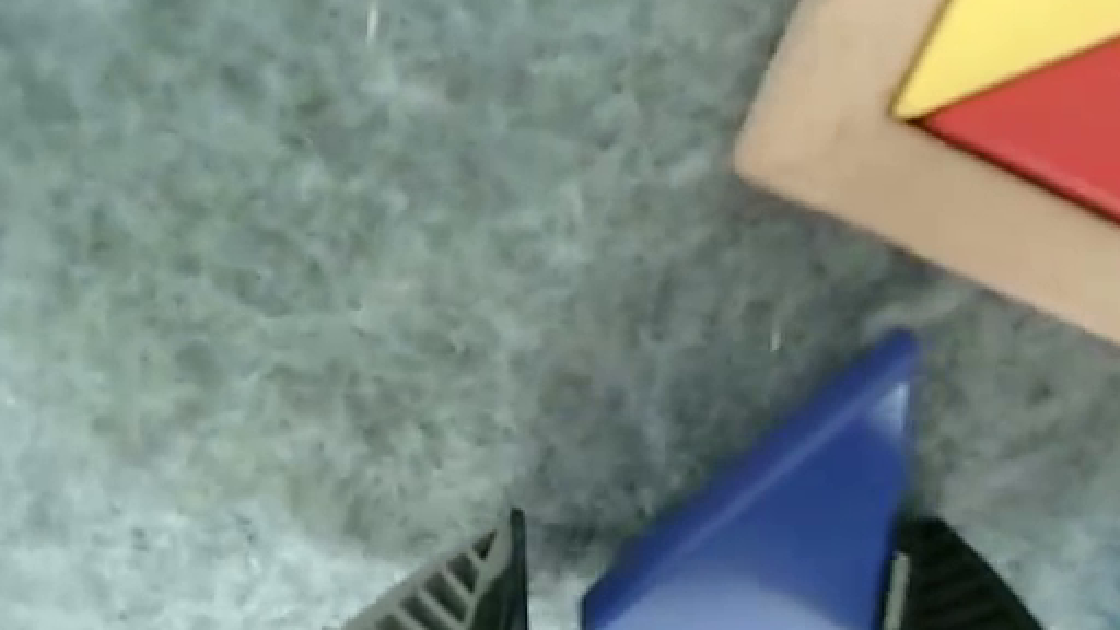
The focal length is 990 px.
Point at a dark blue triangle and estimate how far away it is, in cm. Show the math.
Pixel: (775, 596)
Endpoints: (634, 544), (885, 583)
Apparent span = √((885 − 634)² + (583 − 544)²) = 254 px
Physical span ≈ 2.9 cm
Distance = focal length × physical span / apparent span = 990 × 2.9 / 254 = 11.3 cm
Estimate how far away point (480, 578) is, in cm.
10.6
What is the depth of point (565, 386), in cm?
10.8
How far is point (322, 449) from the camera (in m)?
0.112
